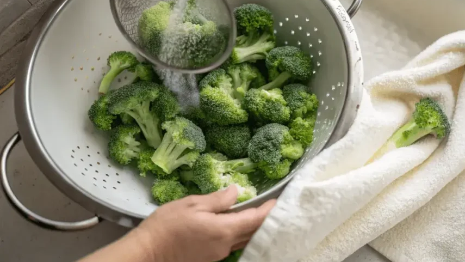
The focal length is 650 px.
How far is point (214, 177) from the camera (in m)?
0.530
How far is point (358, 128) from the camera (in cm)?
50.2
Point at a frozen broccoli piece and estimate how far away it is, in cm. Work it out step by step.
Position in the image: (418, 126)
Edge pixels: (367, 162), (444, 111)
Size in pixels = √((444 − 367)² + (162 − 111)²) = 92 px
Physical size ≈ 7.7 cm
Distance from the camera = focal length × physical size ÷ size in pixels = 650 × 7.7 ÷ 92 = 54.4 cm
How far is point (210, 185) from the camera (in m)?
0.527
